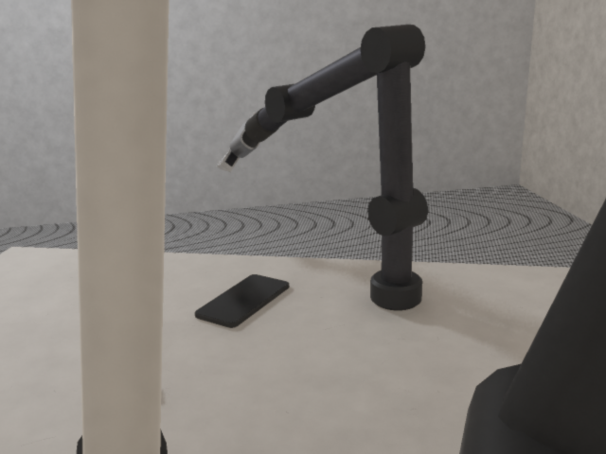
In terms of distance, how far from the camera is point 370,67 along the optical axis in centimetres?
77.8

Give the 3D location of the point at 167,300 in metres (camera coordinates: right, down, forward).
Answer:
(-0.197, 0.106, 0.905)

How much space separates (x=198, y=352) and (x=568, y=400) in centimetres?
51.7

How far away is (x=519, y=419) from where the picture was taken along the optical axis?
35.2cm

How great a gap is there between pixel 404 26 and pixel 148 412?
56.7cm

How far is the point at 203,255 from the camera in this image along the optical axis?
105.9 centimetres

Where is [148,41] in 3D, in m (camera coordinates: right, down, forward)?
(-0.079, -0.095, 0.318)

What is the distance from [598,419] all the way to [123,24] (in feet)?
1.01

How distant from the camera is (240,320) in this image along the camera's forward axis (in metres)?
0.83

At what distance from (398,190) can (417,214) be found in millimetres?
42

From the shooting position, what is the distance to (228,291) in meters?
0.91

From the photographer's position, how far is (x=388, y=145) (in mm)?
799

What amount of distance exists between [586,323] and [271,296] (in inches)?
23.80

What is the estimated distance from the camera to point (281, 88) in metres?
0.94

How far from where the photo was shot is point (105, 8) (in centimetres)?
30.5

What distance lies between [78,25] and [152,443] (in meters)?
0.26

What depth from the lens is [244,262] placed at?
102.7 cm

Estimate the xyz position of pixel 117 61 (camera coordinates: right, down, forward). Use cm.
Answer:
(-9.3, -8.4, 31.4)
